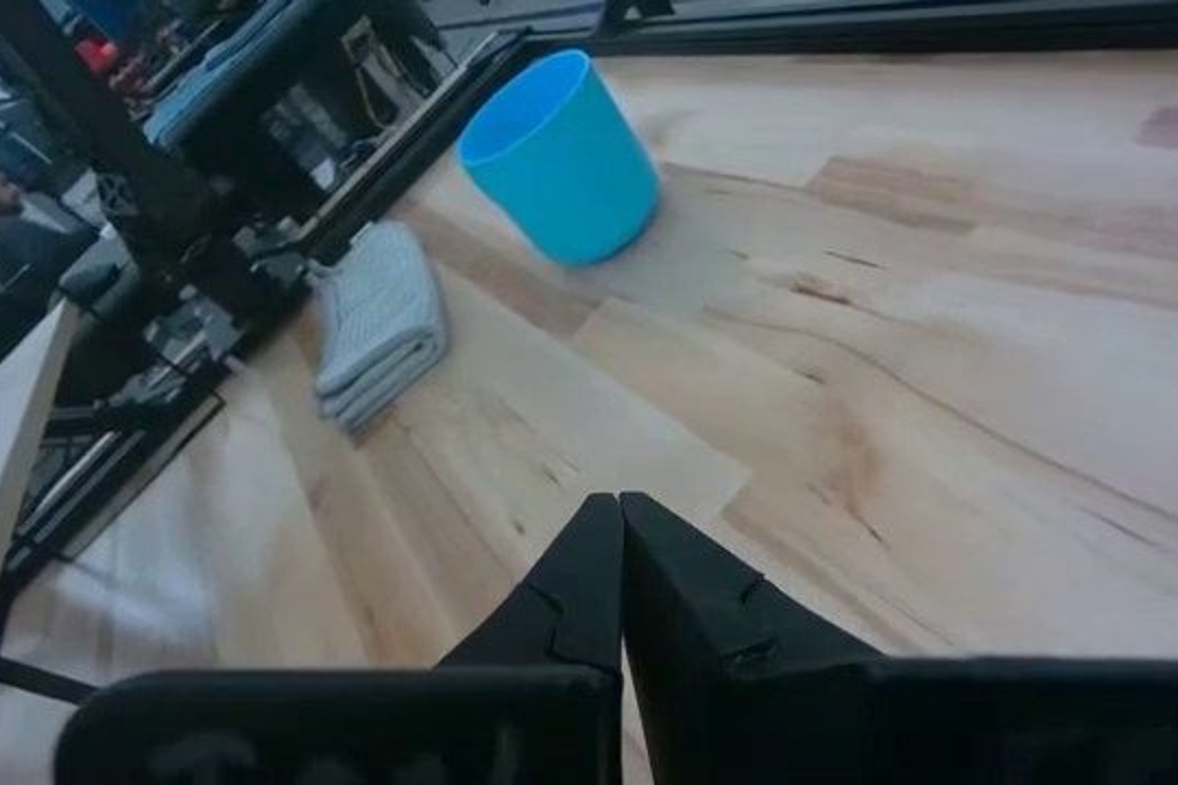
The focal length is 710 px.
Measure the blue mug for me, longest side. 0.118m
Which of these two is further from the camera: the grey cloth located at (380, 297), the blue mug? the grey cloth
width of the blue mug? 0.079m
